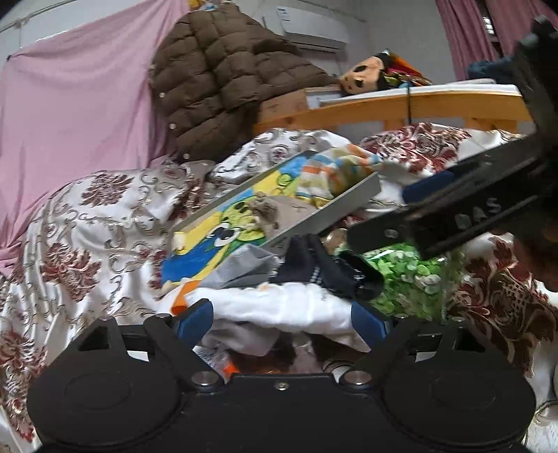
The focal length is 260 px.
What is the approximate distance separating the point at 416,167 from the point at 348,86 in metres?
0.524

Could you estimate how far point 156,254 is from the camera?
1.658 feet

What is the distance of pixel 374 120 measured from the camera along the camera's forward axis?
549 mm

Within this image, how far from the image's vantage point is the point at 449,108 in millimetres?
404

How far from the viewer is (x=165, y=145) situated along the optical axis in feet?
3.579

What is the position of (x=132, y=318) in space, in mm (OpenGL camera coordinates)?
(-223, -118, -328)

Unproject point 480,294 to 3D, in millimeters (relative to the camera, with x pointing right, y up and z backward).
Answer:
(205, -58, -209)

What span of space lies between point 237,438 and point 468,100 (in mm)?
587

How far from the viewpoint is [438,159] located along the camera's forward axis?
1.166 ft

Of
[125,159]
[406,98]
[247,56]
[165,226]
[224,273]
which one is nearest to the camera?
[224,273]

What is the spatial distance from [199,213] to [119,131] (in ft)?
2.521

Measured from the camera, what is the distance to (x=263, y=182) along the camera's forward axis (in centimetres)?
57.7

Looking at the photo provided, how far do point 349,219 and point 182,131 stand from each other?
30.92 inches

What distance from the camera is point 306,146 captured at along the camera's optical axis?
0.651 m

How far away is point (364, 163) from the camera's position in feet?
1.225

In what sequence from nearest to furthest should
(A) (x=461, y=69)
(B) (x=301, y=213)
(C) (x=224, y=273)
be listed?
(C) (x=224, y=273)
(B) (x=301, y=213)
(A) (x=461, y=69)

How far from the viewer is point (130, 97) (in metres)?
0.919

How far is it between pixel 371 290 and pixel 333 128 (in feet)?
1.857

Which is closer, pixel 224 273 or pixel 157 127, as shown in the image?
pixel 224 273

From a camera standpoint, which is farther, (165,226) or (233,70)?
(233,70)

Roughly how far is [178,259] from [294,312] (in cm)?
35.1

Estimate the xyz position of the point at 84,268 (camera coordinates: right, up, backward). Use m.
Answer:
(-0.440, -0.065, -0.453)

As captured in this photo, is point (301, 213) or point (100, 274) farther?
point (100, 274)
